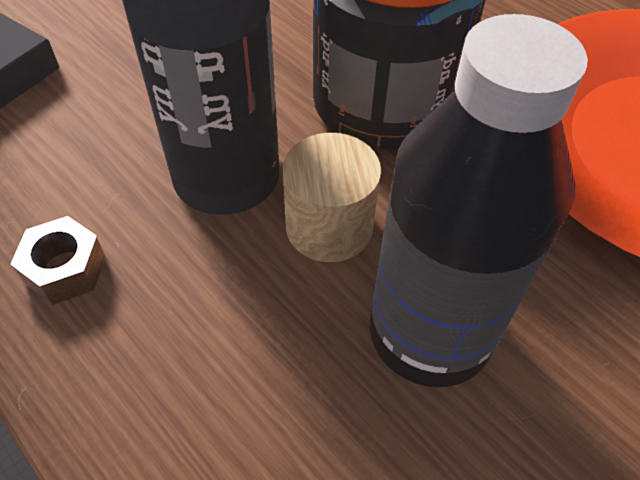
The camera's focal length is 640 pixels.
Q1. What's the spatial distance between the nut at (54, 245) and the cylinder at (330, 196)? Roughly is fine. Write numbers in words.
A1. Thirteen centimetres.

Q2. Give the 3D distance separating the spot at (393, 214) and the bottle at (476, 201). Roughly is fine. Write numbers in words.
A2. Four centimetres.

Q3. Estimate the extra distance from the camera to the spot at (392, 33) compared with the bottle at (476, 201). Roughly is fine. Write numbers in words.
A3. Ten centimetres.

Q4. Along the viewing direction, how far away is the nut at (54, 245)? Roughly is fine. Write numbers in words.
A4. Twenty-nine centimetres.

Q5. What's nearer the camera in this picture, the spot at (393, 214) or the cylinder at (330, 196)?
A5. The spot at (393, 214).

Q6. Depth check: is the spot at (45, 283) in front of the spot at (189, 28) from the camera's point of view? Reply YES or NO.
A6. NO.

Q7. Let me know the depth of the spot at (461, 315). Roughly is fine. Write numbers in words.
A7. Twenty-one centimetres.

